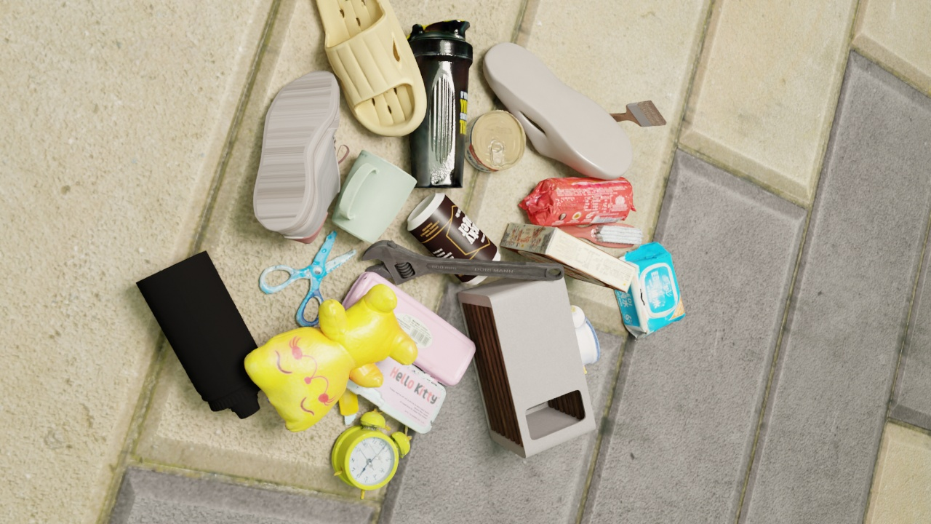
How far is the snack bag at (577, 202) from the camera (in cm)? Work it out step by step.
Edge pixels: (519, 204), (633, 198)
Actual size across the view ≈ 17.3 cm
Size in the image = sqrt((633 - 519)^2 + (204 - 198)^2) = 114 px
Focal length ≈ 670 px
Distance from the camera = focal length * actual size / size in the image = 670 * 17.3 / 114 = 101.7 cm
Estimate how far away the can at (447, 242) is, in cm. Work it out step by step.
Edge pixels: (412, 209), (483, 279)
Actual size across the view ≈ 13.8 cm
Size in the image = sqrt((483 - 412)^2 + (279 - 209)^2) = 100 px
Distance from the camera = focal length * actual size / size in the image = 670 * 13.8 / 100 = 92.5 cm
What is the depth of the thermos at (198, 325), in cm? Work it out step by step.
Edge pixels: (169, 266), (251, 415)
Actual size across the view ≈ 20.5 cm
Size in the image = sqrt((251 - 169)^2 + (415 - 266)^2) = 170 px
Distance from the camera = focal length * actual size / size in the image = 670 * 20.5 / 170 = 80.8 cm
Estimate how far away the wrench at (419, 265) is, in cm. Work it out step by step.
Edge pixels: (364, 252), (559, 279)
Actual size across the view ≈ 26.6 cm
Size in the image = sqrt((559 - 364)^2 + (279 - 252)^2) = 197 px
Distance from the camera = focal length * actual size / size in the image = 670 * 26.6 / 197 = 90.5 cm
